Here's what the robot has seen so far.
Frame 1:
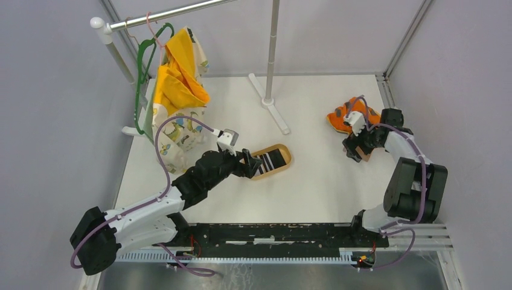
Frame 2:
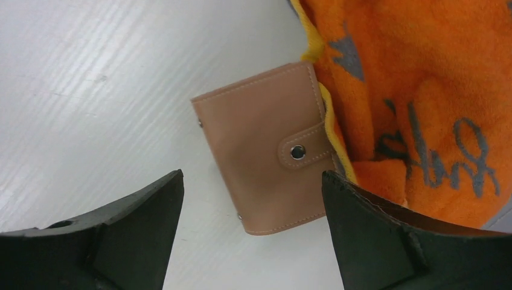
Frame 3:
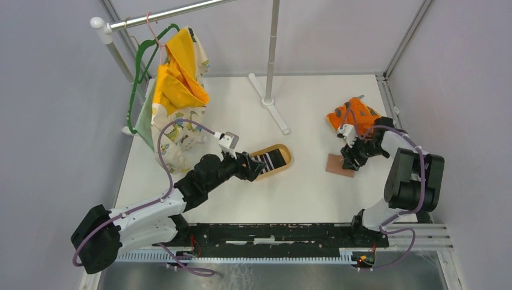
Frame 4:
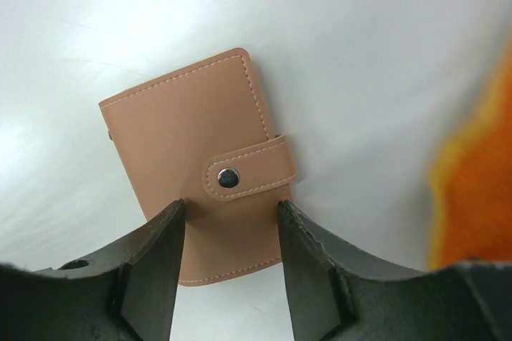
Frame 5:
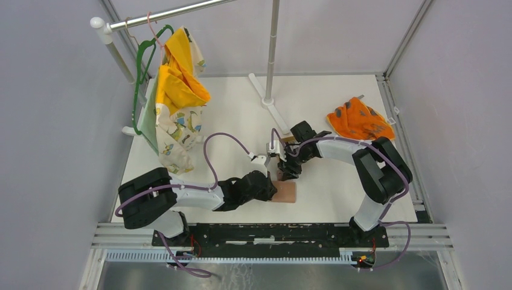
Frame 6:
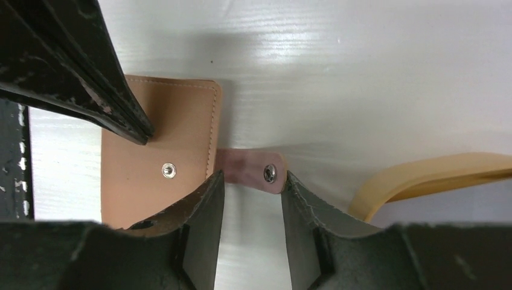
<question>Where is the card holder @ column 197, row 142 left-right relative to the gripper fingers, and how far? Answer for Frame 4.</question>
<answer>0.6 inches to the left</answer>
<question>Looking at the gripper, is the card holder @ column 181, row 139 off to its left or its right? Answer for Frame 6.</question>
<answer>Left</answer>
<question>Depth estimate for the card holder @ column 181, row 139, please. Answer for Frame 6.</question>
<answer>About 5.8 inches</answer>
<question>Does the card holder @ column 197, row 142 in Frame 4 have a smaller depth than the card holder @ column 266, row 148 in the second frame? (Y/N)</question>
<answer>Y</answer>
